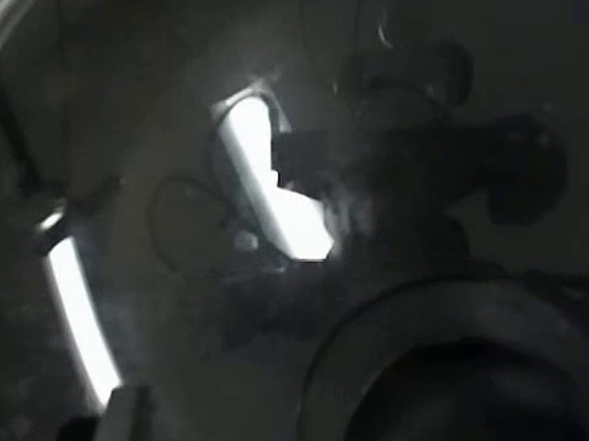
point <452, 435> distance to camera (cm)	15.6
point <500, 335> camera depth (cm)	16.5
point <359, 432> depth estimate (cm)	15.8
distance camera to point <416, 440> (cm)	15.5
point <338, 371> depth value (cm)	16.9
